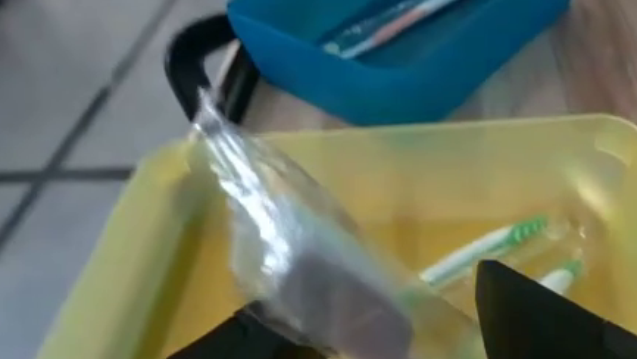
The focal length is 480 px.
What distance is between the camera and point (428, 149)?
0.802 ft

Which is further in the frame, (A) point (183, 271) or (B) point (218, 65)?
(B) point (218, 65)

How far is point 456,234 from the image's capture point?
0.266 meters

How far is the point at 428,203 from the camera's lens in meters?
0.274

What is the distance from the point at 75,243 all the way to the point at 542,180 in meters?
1.626

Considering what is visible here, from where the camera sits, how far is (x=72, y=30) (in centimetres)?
274.0

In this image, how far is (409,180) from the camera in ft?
0.862

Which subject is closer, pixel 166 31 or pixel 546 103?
pixel 546 103

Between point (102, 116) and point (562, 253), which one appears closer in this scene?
point (562, 253)

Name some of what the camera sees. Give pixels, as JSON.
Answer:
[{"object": "wrapped toothbrush", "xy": [322, 297]}]

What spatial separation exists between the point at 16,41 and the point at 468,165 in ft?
10.289

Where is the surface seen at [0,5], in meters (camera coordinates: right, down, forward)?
(-1.964, -1.079, 3.216)

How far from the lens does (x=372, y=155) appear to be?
10.00 inches

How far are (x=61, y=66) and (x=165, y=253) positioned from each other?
2.547m

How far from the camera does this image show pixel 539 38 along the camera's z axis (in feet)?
1.234

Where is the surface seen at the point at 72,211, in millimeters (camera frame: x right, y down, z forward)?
(-831, 110, 1702)

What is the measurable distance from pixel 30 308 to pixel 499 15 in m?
1.563

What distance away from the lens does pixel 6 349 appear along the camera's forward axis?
1365 millimetres
